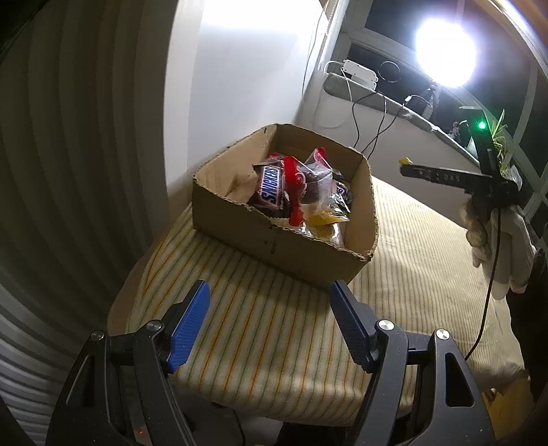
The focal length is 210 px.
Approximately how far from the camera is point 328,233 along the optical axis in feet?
0.636

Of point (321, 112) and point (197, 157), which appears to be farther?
point (321, 112)

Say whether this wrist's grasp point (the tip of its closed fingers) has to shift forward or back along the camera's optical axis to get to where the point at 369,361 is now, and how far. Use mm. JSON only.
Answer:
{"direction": "back", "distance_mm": 72}

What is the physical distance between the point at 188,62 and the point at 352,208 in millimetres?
265

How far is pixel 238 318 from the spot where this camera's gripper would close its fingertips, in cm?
5.1

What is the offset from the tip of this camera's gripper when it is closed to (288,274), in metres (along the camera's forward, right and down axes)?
(0.065, 0.018, 0.010)

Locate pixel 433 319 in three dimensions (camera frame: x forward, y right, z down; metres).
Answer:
(0.187, 0.206, 0.116)

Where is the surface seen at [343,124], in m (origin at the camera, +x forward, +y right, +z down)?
(0.652, 0.259, -0.366)

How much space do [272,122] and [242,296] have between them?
40.4 centimetres

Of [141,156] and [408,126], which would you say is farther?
[408,126]

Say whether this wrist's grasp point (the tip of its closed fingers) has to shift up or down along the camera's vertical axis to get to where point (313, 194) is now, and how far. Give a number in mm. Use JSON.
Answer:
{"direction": "up", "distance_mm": 62}

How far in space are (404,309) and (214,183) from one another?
0.256m

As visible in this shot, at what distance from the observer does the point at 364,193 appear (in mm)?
258

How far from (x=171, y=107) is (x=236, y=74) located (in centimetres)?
12.6

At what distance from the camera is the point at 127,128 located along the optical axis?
0.499 ft

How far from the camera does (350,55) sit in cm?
100.7

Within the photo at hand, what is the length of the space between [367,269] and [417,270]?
10.0 centimetres

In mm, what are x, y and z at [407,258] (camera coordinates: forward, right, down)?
(257, 199, 45)

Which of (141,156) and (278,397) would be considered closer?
(278,397)

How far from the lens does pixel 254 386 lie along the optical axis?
0.394 ft

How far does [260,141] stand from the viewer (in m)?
0.303

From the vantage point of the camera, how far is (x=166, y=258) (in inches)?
6.90

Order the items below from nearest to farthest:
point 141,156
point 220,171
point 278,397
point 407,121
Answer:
point 278,397 → point 141,156 → point 220,171 → point 407,121

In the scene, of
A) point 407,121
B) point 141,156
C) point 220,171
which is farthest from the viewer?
point 407,121

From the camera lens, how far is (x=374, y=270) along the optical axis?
226mm

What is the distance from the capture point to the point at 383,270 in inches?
9.01

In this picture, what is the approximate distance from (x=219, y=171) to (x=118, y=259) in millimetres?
265
